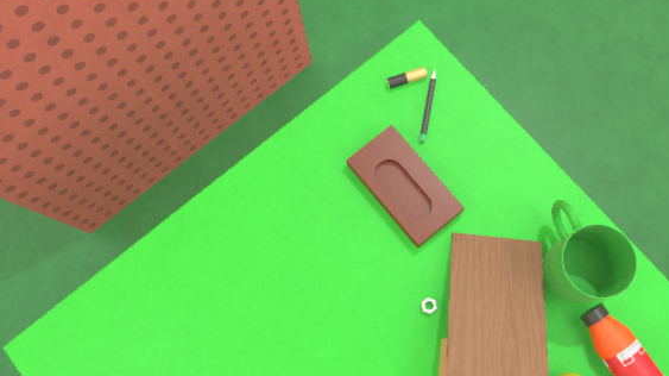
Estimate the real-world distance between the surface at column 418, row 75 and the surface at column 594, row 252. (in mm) approx. 305 millimetres
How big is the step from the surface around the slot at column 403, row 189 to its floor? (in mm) approx. 8 millimetres
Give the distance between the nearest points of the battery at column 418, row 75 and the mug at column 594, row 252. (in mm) approx. 225 millimetres
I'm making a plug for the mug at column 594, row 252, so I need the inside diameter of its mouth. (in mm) approx. 77 millimetres
